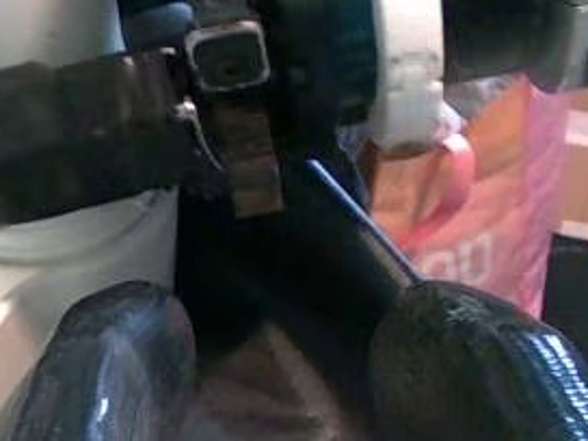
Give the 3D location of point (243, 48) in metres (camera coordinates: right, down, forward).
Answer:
(-0.007, -0.024, 0.121)

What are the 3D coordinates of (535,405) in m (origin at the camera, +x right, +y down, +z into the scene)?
(0.019, 0.014, 0.070)

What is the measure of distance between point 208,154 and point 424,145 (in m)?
0.039

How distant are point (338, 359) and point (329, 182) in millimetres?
35

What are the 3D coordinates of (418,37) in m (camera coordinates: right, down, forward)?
(0.019, -0.027, 0.135)

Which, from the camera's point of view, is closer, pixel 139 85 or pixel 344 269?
pixel 139 85

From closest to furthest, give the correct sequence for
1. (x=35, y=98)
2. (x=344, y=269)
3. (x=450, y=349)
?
(x=450, y=349) < (x=35, y=98) < (x=344, y=269)

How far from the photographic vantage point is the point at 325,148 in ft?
0.471

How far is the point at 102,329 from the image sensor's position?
0.081 m

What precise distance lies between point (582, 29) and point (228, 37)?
0.063 meters

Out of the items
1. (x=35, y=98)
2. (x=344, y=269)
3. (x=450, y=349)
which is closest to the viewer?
(x=450, y=349)

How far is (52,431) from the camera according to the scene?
66 millimetres

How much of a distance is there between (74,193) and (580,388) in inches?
3.08

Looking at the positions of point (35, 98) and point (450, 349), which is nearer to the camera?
point (450, 349)

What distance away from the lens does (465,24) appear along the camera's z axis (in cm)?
14.8

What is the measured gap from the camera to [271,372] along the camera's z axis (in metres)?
0.168

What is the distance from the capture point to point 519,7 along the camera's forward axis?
5.86 inches

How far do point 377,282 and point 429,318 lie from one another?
0.080 m

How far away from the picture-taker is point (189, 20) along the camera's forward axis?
13.2 cm

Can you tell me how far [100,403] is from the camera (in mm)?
70

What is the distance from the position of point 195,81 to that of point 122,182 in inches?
0.72

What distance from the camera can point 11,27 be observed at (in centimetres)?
12.4
